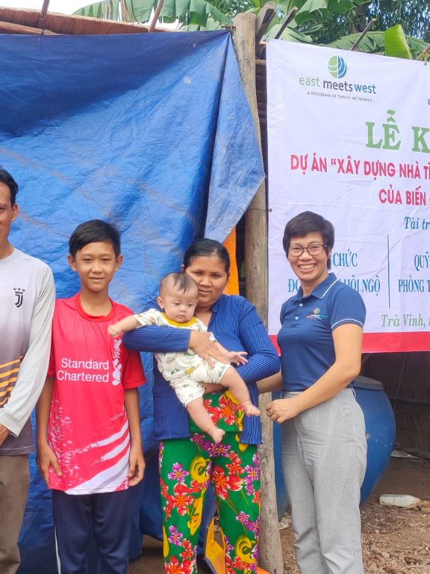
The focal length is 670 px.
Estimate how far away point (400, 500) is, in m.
4.977
